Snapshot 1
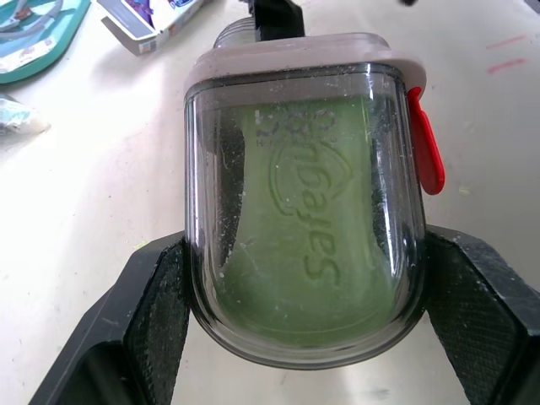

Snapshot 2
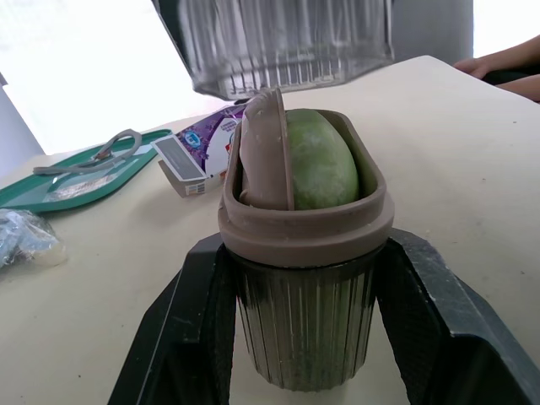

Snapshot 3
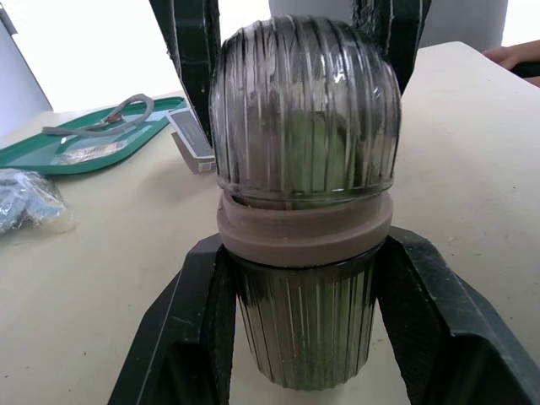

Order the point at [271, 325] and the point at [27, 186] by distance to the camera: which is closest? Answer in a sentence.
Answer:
In the comparison between the point at [271, 325] and the point at [27, 186], the closer to the camera is the point at [271, 325].
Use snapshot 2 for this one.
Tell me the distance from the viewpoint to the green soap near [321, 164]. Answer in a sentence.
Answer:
From where the picture was taken, the green soap near [321, 164] is about 7.2cm away.
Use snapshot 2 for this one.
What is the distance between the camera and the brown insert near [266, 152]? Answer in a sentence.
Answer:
Measured from the camera, the brown insert near [266, 152] is 7.0cm away.
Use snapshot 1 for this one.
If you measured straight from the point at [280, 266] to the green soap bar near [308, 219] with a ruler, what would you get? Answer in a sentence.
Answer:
The 3D distance between the point at [280, 266] and the green soap bar near [308, 219] comes to 1.3cm.
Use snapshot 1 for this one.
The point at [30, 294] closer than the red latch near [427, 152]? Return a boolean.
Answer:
False
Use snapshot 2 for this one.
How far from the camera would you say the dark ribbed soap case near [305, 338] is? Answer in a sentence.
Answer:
The picture puts the dark ribbed soap case near [305, 338] at a depth of 8.3cm.
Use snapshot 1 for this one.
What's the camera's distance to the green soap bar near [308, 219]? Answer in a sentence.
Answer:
In camera coordinates, the green soap bar near [308, 219] has a depth of 8.2cm.
